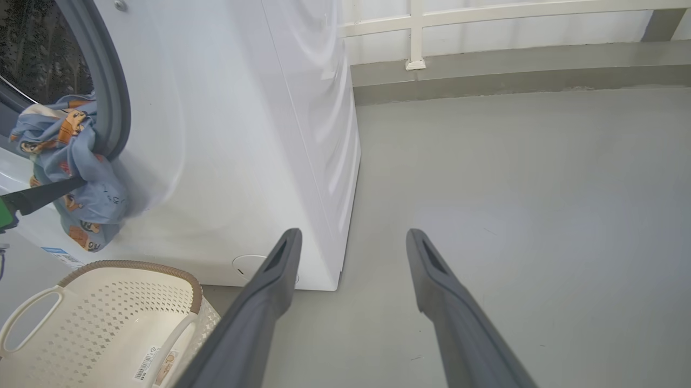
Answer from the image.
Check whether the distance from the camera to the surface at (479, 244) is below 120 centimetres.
yes
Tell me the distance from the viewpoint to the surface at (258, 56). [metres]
about 0.204 metres
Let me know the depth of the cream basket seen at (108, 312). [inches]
about 18.1 inches
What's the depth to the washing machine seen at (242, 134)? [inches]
about 9.5 inches
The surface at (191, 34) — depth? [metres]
about 0.185 metres
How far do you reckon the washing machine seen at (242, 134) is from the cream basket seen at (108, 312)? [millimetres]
about 482 millimetres
